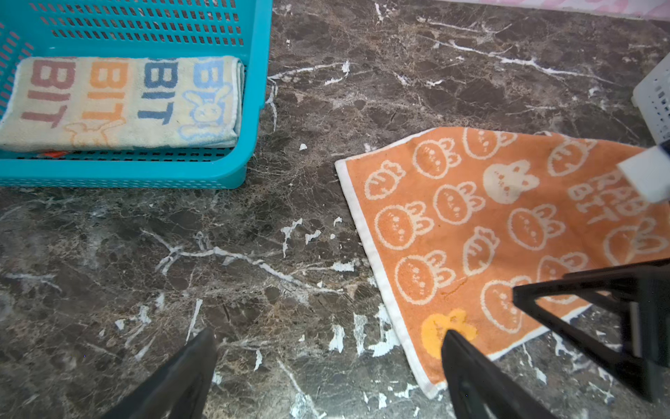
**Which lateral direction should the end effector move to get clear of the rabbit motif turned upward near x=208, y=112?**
right

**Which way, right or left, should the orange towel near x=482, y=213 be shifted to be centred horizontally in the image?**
left

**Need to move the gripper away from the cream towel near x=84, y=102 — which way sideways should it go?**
right

